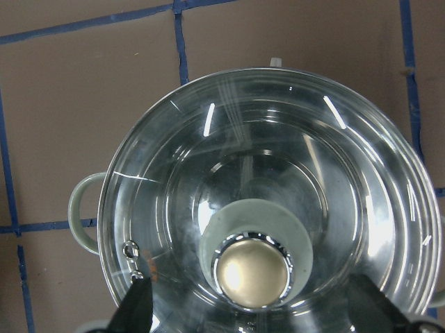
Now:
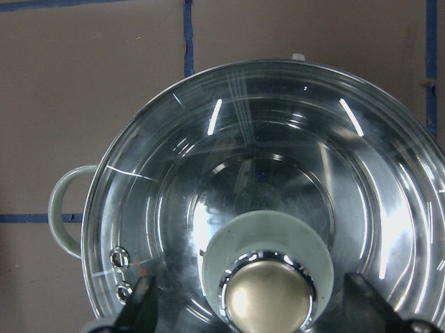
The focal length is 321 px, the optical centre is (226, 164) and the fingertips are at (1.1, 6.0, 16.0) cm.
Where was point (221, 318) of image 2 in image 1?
[220, 295]
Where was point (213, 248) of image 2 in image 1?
[207, 233]
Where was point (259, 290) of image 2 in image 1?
[244, 264]
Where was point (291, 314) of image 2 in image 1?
[273, 284]
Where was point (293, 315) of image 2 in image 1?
[274, 285]
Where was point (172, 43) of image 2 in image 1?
[167, 56]
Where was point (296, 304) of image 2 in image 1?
[276, 275]
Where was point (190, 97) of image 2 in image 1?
[184, 104]
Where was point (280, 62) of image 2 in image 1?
[262, 69]
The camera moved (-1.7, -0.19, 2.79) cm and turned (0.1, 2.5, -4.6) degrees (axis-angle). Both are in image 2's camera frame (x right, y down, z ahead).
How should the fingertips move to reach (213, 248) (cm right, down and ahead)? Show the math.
Match in image 1: (207, 233)
Lens distortion: small
Without the rotation = (207, 233) rotated by (-0.1, -2.5, 4.6) degrees = (187, 232)
Parallax in x = 187 − 213 = -26 px
Pixels from centre = 187 − 226 = -39 px
Depth = (focal length × move right − pixels from centre × move ahead) ÷ parallax = (321 × (-1.7) − (-39) × 2.79) ÷ (-26) = (-545.7 − (-108.81)) ÷ (-26) = -436.89 ÷ (-26) = 16.8 cm
Right of the camera = (x − centre x) × depth ÷ focal length = (213 − 226) × 16.8 ÷ 321 = -0.7 cm
Down from the camera = (y − centre y) × depth ÷ focal length = (248 − 164) × 16.8 ÷ 321 = 4.4 cm
From the fingertips = (right, down, depth) − fingertips = (-0.7, 4.4, 16.8) − (1.1, 6.0, 16.0) = (-1.8, -1.6, 0.8) cm
Between the fingers? maybe
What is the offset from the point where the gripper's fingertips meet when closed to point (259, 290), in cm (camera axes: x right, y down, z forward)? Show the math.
Match in image 1: (244, 264)
Lens distortion: small
Without the rotation = (244, 264) rotated by (-0.1, -2.5, 4.6) degrees = (222, 265)
Parallax in x = 222 − 259 = -37 px
Pixels from centre = 222 − 226 = -4 px
Depth = (focal length × move right − pixels from centre × move ahead) ÷ parallax = (321 × (-1.7) − (-4) × 2.79) ÷ (-37) = (-545.7 − (-11.16)) ÷ (-37) = -534.54 ÷ (-37) = 14.4 cm
Right of the camera = (x − centre x) × depth ÷ focal length = (259 − 226) × 14.4 ÷ 321 = 1.5 cm
Down from the camera = (y − centre y) × depth ÷ focal length = (290 − 164) × 14.4 ÷ 321 = 5.7 cm
From the fingertips = (right, down, depth) − fingertips = (1.5, 5.7, 14.4) − (1.1, 6.0, 16.0) = (0.4, -0.3, -1.6) cm
Between the fingers? yes
